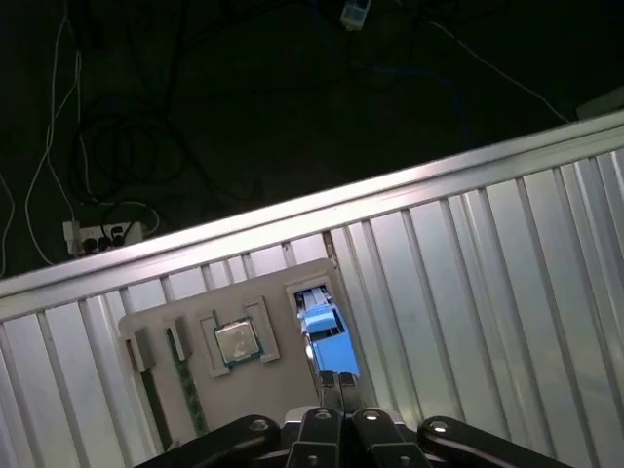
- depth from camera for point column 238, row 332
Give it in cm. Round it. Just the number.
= 35
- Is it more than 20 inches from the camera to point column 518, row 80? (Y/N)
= Y
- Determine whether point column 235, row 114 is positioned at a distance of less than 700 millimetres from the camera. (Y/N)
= N
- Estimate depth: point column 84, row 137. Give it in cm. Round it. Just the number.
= 117
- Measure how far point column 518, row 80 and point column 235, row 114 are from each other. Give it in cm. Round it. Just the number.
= 91
